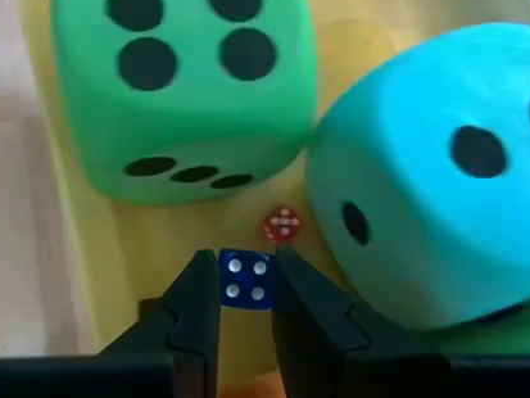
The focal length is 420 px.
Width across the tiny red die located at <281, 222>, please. 0.7 inches
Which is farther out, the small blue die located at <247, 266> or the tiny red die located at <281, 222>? the tiny red die
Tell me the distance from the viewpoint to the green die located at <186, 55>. 4.6 inches
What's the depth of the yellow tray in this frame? 9.0 inches
